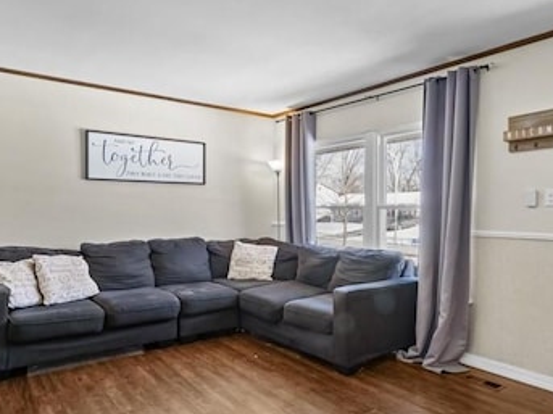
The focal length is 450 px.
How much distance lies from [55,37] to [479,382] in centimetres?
377

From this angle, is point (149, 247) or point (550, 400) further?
point (149, 247)

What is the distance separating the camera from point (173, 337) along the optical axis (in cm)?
397

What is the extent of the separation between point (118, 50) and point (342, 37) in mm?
1670

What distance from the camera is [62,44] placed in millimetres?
3388

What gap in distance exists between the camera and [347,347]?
10.4 ft

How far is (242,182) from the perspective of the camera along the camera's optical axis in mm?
5455

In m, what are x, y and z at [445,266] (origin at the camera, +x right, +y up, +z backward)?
(1.26, -0.45, -3.29)

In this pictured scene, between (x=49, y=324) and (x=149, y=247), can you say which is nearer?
(x=49, y=324)

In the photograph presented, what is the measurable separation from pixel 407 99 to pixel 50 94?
3205mm

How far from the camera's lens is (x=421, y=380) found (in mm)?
3100

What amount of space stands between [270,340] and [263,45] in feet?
8.12

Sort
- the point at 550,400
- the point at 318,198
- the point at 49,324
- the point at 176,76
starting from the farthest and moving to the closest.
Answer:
the point at 318,198
the point at 176,76
the point at 49,324
the point at 550,400

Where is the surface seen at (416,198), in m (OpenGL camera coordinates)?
(1.25, 0.07, -3.94)

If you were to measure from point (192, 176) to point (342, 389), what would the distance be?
2.91 m

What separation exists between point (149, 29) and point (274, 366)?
8.37ft

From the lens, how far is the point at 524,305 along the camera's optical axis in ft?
9.90

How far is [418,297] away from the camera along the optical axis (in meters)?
3.51

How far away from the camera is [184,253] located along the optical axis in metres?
4.67

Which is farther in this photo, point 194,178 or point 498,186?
point 194,178

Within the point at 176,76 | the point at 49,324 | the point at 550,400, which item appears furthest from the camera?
the point at 176,76

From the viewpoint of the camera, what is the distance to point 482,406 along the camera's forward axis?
267 centimetres

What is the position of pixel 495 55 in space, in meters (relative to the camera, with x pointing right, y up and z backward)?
(1.61, 1.11, -3.22)
